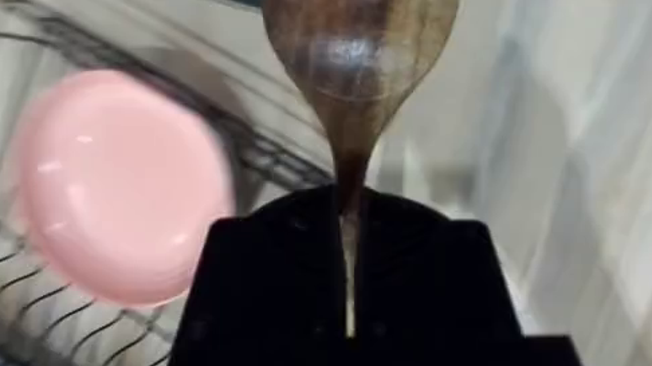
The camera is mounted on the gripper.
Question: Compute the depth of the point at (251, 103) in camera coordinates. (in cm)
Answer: 38.5 cm

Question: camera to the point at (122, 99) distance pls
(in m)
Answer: 0.365 m

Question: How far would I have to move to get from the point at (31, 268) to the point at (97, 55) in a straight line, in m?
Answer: 0.212 m

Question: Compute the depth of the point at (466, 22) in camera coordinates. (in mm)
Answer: 336 mm

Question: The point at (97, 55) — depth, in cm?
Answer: 40.5 cm

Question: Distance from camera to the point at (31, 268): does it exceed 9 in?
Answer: yes

